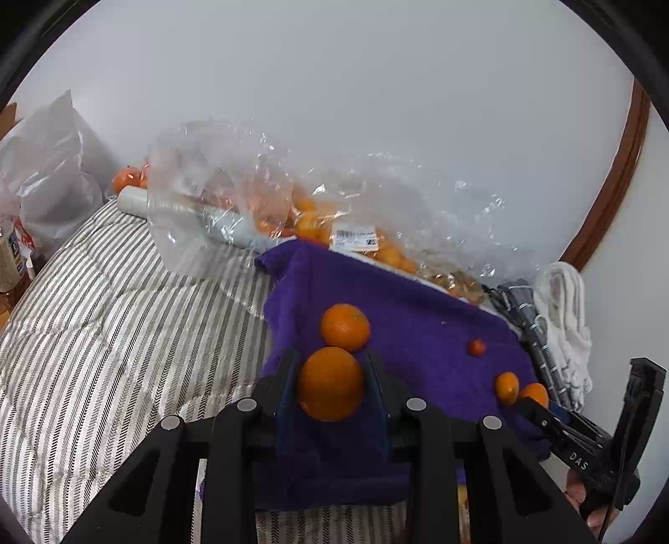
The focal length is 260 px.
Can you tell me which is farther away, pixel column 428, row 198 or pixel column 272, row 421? Pixel column 428, row 198
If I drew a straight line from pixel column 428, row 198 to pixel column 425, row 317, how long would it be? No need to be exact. 178 millimeters
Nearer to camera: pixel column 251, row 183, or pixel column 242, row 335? Pixel column 242, row 335
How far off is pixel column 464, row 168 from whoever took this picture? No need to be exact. 354 millimeters
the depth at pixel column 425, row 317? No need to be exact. 293 millimeters
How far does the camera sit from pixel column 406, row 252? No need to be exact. 336 millimeters
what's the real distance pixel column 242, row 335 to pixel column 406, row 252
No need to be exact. 243 millimeters
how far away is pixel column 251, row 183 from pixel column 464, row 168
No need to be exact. 340 millimeters
